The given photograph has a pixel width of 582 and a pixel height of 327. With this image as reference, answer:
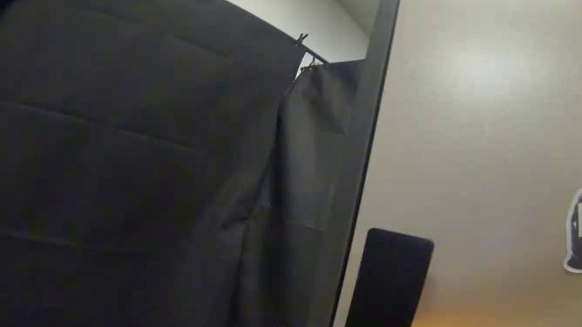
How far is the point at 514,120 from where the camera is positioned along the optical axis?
0.119 metres

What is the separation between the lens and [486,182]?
0.396 feet

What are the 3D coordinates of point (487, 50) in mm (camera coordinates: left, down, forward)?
(-124, -96, 139)

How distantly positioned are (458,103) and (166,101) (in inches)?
24.08

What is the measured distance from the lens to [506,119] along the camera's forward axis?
0.122m

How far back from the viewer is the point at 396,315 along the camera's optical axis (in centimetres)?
10.0

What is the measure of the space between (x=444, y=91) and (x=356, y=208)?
0.102 m

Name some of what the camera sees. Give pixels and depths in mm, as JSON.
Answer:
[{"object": "tall pale cabinet door", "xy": [524, 147], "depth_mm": 111}]

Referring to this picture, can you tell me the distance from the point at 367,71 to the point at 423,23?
68 millimetres

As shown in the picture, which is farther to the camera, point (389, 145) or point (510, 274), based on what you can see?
point (389, 145)

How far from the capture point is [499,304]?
9.3cm

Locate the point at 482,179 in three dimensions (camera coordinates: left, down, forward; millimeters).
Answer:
(-101, 6, 123)

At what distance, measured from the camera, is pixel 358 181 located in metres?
0.169

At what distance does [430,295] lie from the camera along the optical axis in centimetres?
11.9

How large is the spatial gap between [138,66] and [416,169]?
59.3cm

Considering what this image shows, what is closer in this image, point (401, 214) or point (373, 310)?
point (373, 310)

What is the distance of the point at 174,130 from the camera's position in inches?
24.46

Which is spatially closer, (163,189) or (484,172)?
(484,172)
